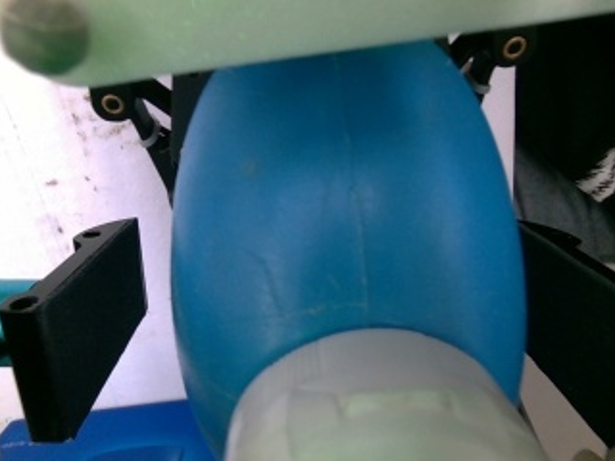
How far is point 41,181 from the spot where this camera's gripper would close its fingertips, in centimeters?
22.6

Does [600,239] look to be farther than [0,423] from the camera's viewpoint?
Yes

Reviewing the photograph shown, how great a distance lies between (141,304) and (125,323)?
16 mm

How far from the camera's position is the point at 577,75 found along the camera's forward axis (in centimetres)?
30.7

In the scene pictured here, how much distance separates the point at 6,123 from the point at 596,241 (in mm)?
484

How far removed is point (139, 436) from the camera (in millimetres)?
287

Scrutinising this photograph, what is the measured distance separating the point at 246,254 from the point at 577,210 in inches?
16.08

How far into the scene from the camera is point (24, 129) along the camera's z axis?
24.3cm

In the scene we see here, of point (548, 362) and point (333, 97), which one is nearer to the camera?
point (333, 97)

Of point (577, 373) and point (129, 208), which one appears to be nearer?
point (577, 373)

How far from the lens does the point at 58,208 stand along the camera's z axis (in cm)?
26.1

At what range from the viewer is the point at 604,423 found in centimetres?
7.5

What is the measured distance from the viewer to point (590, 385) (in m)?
0.08

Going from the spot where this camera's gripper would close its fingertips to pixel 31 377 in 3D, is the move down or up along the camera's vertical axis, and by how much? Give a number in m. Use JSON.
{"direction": "down", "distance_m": 0.019}

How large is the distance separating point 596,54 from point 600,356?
30.5cm

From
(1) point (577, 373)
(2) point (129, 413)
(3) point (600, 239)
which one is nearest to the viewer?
(1) point (577, 373)

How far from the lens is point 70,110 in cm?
24.1

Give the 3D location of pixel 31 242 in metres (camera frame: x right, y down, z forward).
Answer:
(-0.186, 0.008, 0.268)

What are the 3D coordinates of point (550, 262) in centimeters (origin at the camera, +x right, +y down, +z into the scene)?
(4.9, 0.6, 8.7)

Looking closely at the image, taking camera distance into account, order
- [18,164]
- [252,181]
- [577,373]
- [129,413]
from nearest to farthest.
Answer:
1. [252,181]
2. [577,373]
3. [18,164]
4. [129,413]

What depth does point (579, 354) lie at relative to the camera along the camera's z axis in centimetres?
8.0

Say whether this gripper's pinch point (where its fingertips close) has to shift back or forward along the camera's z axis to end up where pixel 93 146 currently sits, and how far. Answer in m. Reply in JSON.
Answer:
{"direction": "forward", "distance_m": 0.136}

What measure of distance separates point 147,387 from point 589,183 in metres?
0.38

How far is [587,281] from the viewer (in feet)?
0.26

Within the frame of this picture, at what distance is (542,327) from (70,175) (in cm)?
26.5

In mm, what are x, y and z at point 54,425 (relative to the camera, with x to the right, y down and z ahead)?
(-47, 37, 75)

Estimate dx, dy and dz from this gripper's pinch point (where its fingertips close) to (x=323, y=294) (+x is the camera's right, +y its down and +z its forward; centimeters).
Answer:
(0.0, 0.1, -5.7)
